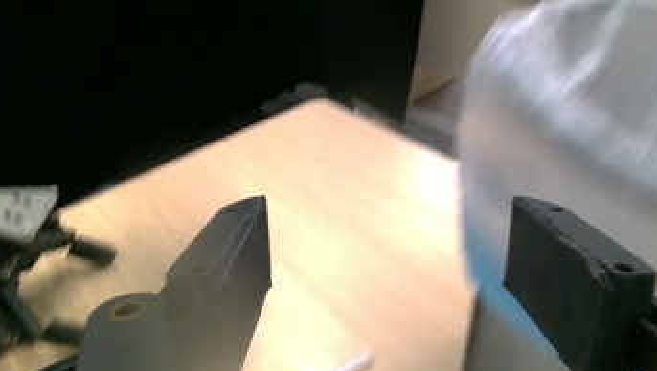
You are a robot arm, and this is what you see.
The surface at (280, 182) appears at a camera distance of 0.552 m.
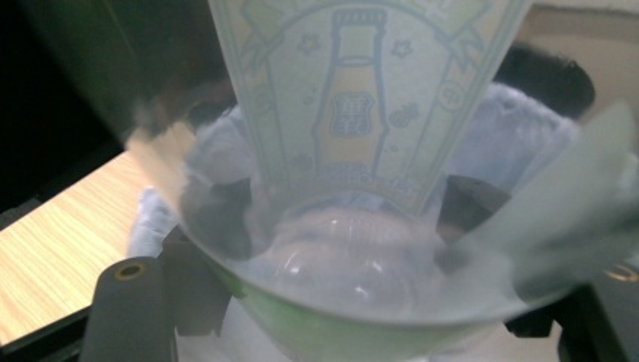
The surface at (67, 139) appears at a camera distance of 1.379 m.
